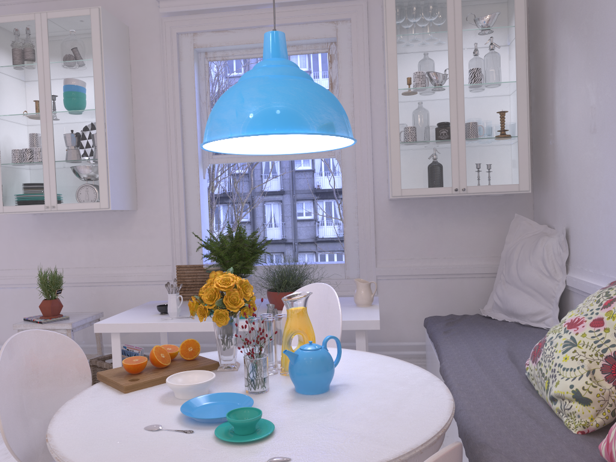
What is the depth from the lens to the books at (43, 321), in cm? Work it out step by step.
Edges: (23, 318), (68, 319)
Physical size parallel to the image plane ≈ 29.5 cm
Size in pixels = √((68 − 23)² + (319 − 318)²) = 45 px
Focal length ≈ 530 px
Depth = focal length × physical size / size in pixels = 530 × 29.5 / 45 = 347.4 cm
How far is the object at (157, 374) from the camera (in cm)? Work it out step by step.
Edges: (106, 384), (214, 360)
Physical size parallel to the image plane ≈ 38.0 cm
Size in pixels = √((214 − 106)² + (384 − 360)²) = 111 px
Depth = focal length × physical size / size in pixels = 530 × 38.0 / 111 = 181.4 cm
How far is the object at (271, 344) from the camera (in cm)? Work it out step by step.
Edges: (271, 313), (271, 374)
Physical size parallel to the image plane ≈ 21.1 cm
Size in pixels = 374 − 313 = 61 px
Depth = focal length × physical size / size in pixels = 530 × 21.1 / 61 = 183.3 cm
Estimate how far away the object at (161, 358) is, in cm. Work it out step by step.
Edges: (122, 364), (200, 348)
Physical size parallel to the image plane ≈ 27.7 cm
Size in pixels = √((200 − 122)² + (364 − 348)²) = 80 px
Depth = focal length × physical size / size in pixels = 530 × 27.7 / 80 = 183.5 cm
